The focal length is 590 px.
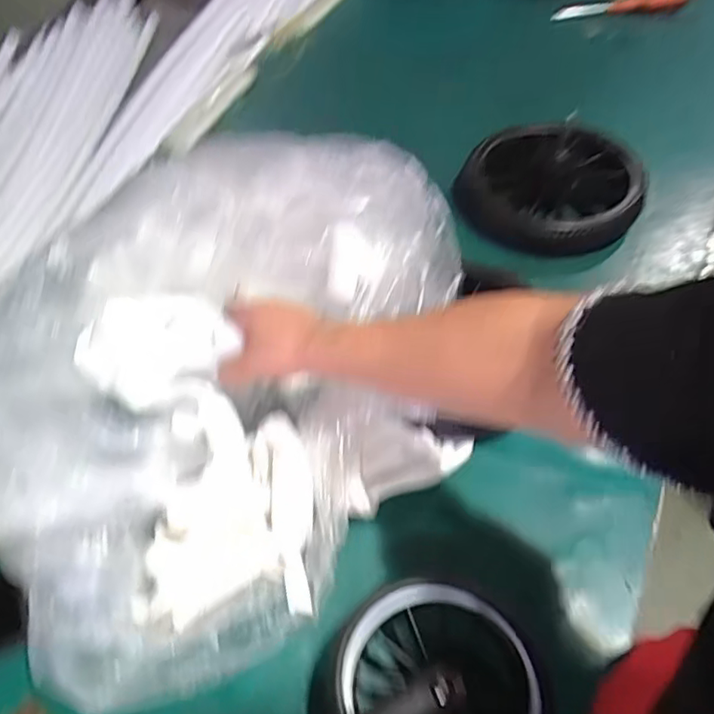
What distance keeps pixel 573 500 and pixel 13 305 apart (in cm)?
58.3

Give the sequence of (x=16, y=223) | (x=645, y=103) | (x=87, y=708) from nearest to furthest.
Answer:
(x=87, y=708) → (x=645, y=103) → (x=16, y=223)

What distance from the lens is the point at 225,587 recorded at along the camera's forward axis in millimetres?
499

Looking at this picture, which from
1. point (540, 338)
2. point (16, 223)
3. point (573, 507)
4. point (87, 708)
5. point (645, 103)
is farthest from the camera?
point (16, 223)

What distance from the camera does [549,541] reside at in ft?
1.786

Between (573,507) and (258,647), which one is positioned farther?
(573,507)

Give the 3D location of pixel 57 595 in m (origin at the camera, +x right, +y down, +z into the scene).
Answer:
(-0.246, 0.197, 0.461)

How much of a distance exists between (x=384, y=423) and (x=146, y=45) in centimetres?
150.1

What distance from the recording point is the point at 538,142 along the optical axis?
81.4cm

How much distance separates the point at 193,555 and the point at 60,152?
1.387 m

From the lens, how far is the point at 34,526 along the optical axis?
475 mm

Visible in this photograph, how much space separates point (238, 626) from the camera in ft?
1.589

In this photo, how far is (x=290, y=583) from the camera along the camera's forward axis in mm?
513

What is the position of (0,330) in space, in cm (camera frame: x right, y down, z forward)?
(-35.2, -2.5, 57.2)

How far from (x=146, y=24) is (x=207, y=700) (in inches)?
64.53

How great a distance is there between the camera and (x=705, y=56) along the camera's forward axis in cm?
114.6

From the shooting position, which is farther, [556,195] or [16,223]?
[16,223]

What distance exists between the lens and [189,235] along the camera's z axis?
664 millimetres

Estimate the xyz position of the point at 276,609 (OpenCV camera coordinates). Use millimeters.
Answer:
(-70, 219, 496)

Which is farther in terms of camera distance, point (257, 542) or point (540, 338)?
point (257, 542)

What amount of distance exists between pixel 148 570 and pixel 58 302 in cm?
31.6

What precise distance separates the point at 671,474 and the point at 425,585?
20.9cm

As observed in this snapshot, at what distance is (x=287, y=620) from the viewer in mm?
491
